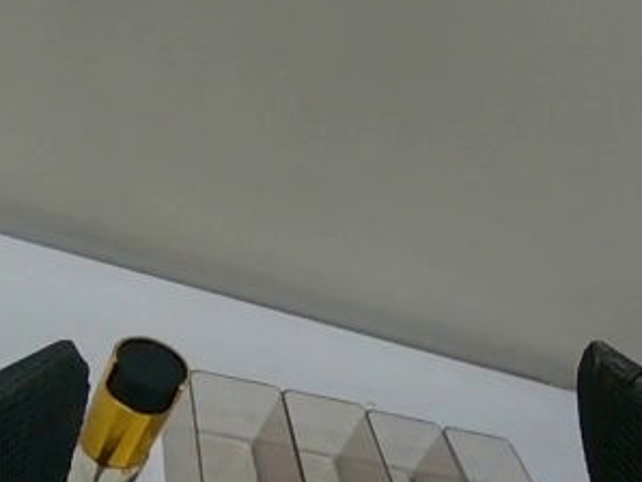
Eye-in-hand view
* **the black cap at (147, 377) est. width:** 3.5 cm
